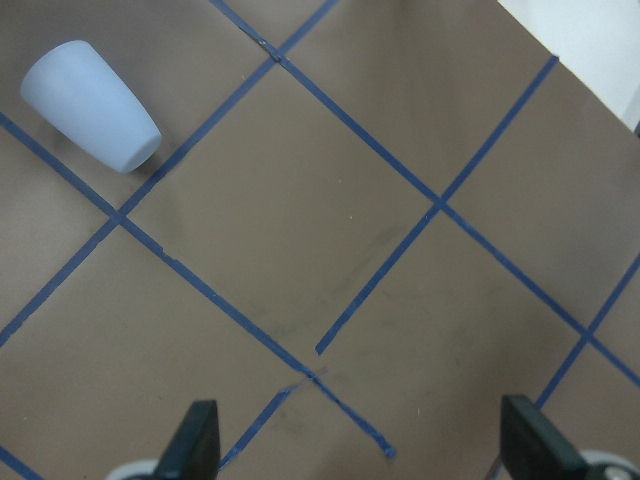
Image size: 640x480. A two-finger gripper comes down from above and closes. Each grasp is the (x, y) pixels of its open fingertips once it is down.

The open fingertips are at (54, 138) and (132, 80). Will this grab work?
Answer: Yes

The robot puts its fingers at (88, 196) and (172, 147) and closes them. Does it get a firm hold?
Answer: No

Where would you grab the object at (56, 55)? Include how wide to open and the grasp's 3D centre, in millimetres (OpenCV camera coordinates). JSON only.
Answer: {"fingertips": [[61, 146], [136, 80]], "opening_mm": 90, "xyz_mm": [-203, -118, 424]}

